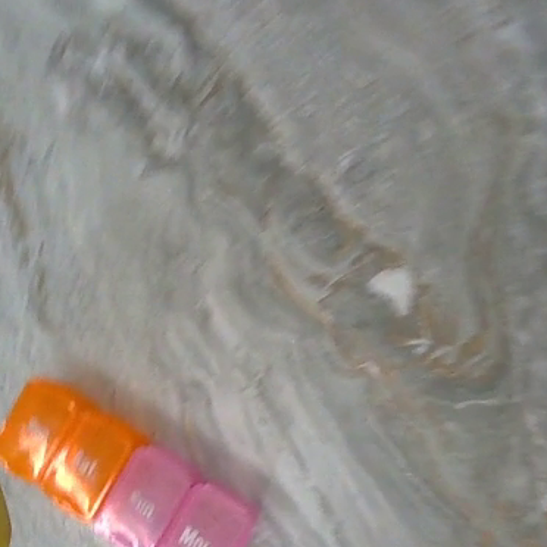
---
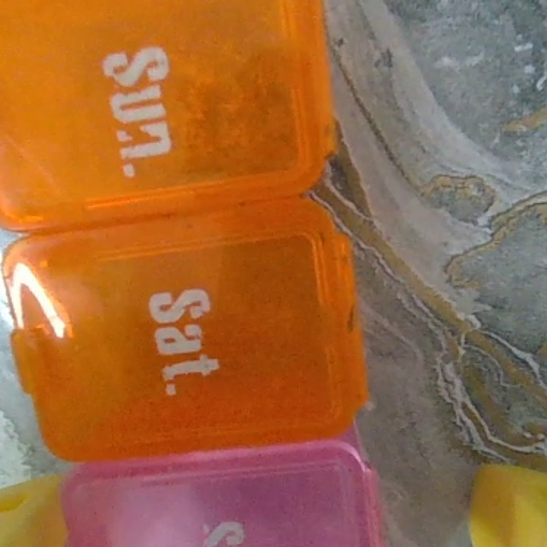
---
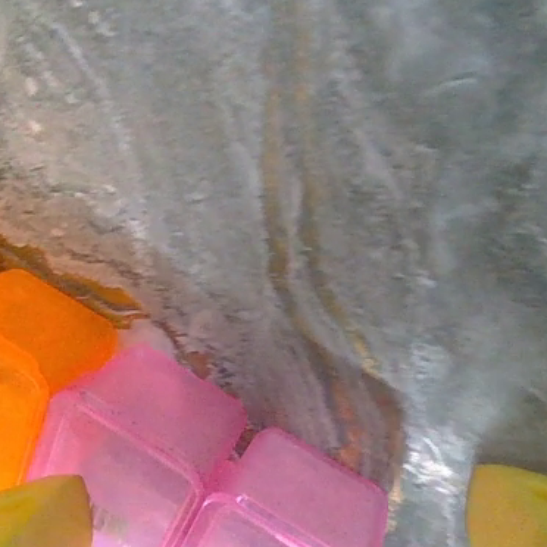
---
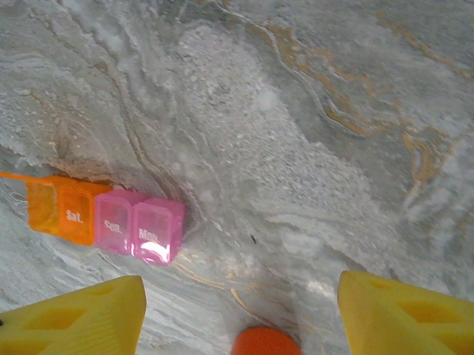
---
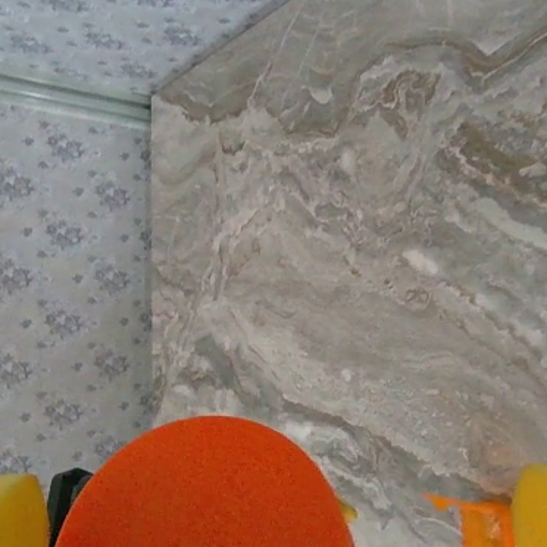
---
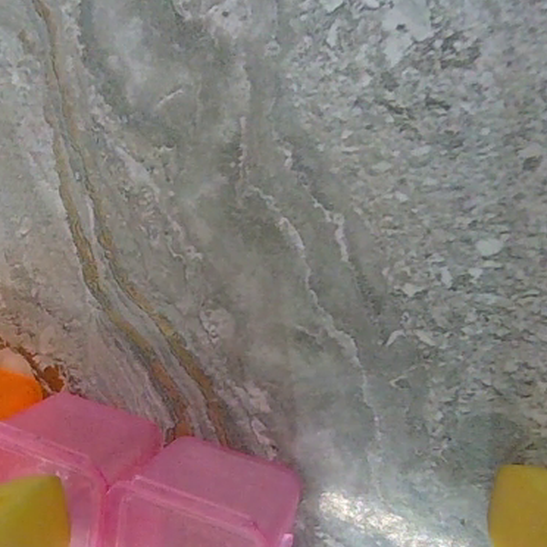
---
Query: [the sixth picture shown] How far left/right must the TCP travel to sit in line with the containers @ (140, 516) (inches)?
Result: Left by 0.9 inches.
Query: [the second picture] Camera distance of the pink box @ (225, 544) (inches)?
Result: About 2.8 inches.
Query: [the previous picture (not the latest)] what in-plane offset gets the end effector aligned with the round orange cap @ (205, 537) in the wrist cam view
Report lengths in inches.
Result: Left by 0.5 inches, down by 0.2 inches.
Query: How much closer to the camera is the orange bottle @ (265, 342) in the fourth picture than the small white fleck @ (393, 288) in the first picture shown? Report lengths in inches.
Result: 2.4 inches.
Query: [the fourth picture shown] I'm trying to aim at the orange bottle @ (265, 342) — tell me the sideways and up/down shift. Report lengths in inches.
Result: Right by 0.7 inches, down by 4.4 inches.
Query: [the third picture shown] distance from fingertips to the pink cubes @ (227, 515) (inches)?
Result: About 0.5 inches.
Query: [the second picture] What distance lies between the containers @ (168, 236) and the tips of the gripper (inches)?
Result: About 2.0 inches.
